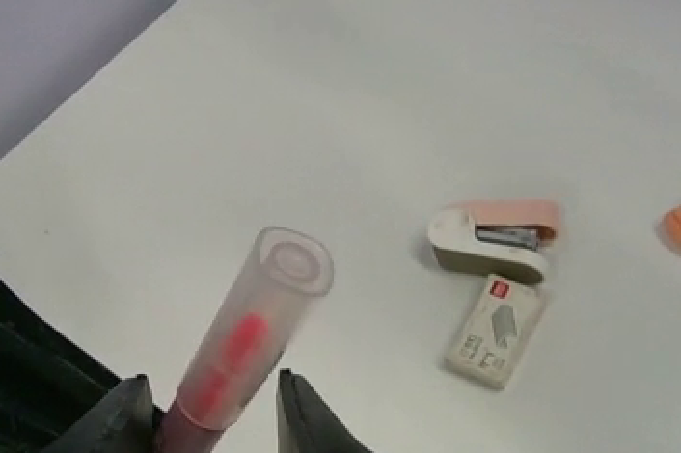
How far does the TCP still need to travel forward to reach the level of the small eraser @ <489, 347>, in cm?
14
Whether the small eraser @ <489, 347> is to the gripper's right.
yes
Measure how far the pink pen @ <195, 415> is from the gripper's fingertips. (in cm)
1
